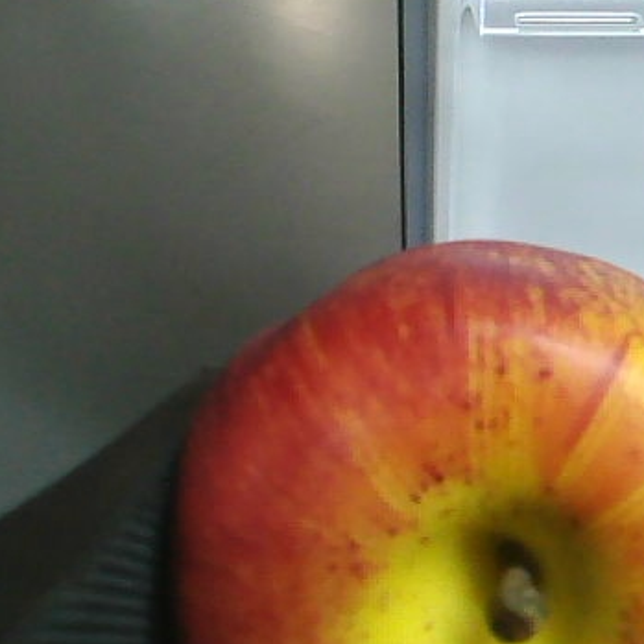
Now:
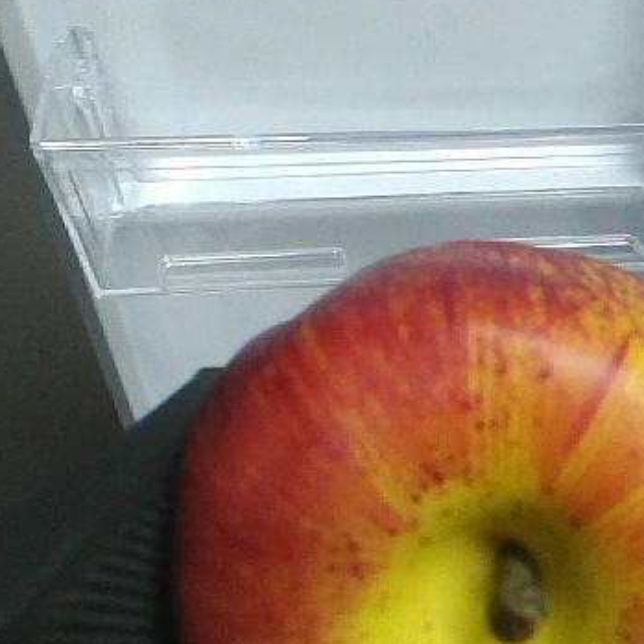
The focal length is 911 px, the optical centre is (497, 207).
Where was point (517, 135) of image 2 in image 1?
out of view
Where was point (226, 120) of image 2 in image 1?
out of view
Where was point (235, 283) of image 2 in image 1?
[568, 30]
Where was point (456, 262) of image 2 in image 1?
moved
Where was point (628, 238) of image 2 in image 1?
out of view
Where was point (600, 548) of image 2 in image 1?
on the gripper
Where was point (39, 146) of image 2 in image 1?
out of view
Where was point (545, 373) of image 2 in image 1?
moved
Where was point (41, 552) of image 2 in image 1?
on the gripper
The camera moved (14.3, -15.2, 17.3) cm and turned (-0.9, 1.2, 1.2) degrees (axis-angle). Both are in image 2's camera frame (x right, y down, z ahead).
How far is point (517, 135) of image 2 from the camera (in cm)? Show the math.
Match in image 1: out of view, so can't triangulate
Depth ≈ 43.8 cm
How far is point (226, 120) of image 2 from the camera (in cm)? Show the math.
Match in image 1: out of view, so can't triangulate
Depth ≈ 43.0 cm
